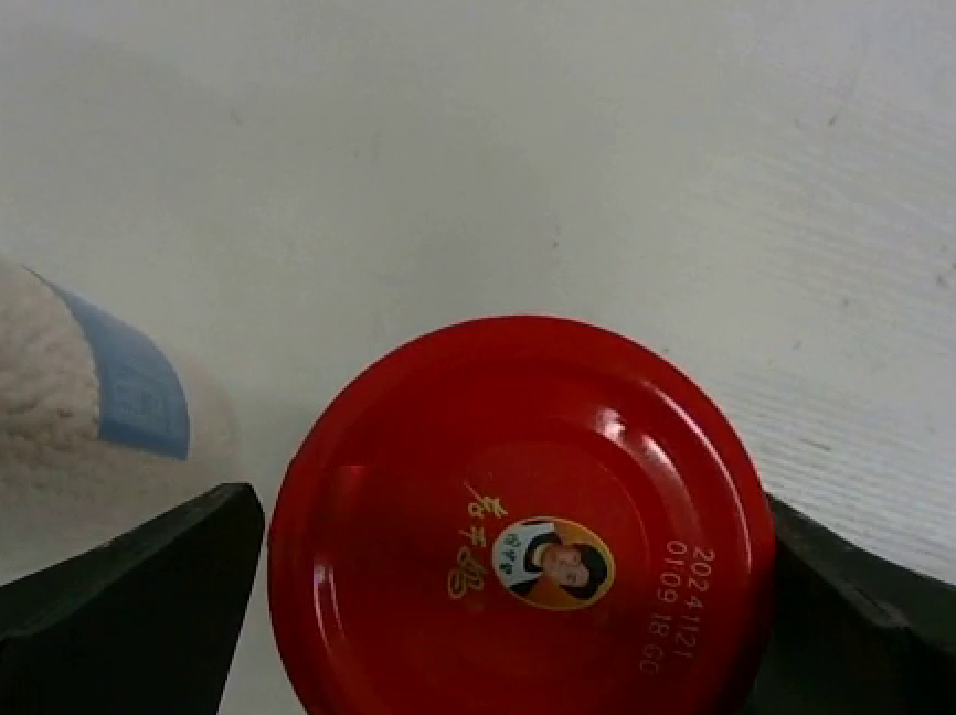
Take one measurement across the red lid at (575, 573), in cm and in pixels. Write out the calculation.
Actual size ≈ 6.5 cm
Endpoints: (270, 573), (769, 573)
Size in the image = 769 − 270 = 499 px
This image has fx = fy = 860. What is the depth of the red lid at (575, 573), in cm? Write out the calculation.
Depth = focal length × actual size / size in the image = 860 × 6.5 / 499 = 11.2 cm
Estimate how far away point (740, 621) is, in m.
0.112
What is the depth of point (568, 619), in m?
0.110
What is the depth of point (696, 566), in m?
0.111
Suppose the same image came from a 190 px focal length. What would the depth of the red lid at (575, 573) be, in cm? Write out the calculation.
Depth = focal length × actual size / size in the image = 190 × 6.5 / 499 = 2.5 cm
